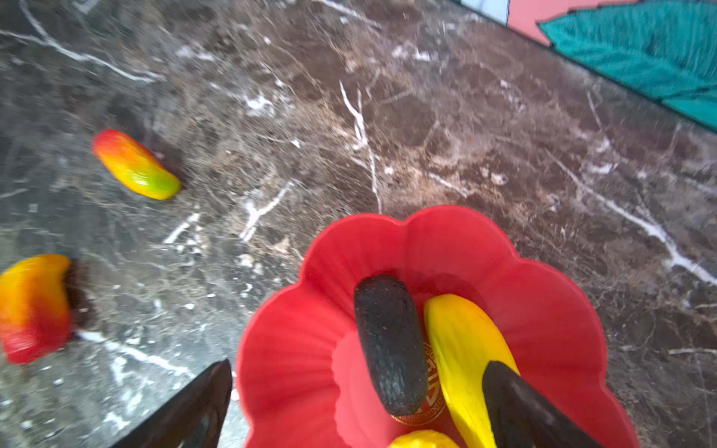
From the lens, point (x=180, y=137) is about 266 mm away.
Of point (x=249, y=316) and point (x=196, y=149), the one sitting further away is point (x=196, y=149).
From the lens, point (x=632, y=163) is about 258 mm away.
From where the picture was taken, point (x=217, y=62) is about 290 mm away.
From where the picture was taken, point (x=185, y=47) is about 295 mm away.
